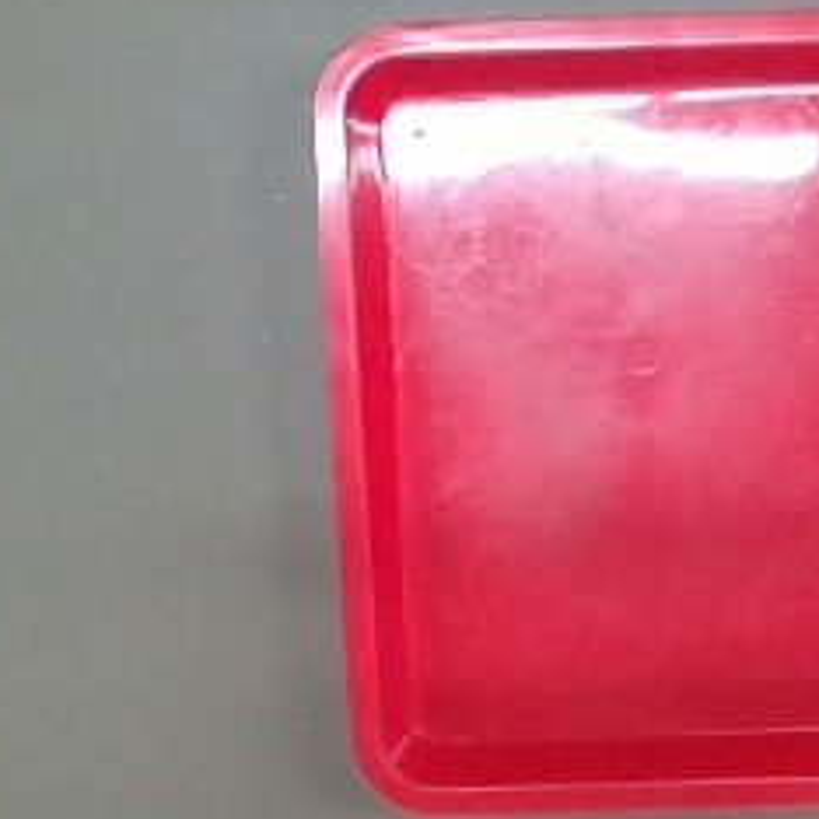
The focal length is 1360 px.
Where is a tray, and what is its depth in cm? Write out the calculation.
Position in the image: (645, 257)
Endpoints: (638, 20), (663, 807)
Size in the image = √((663 − 638)² + (807 − 20)²) = 787 px
True size ≈ 33.0 cm
Depth = focal length × true size ÷ size in the image = 1360 × 33.0 ÷ 787 = 57.0 cm
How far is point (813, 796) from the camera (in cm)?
58.8
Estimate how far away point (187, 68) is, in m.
0.571
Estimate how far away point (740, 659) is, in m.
0.608
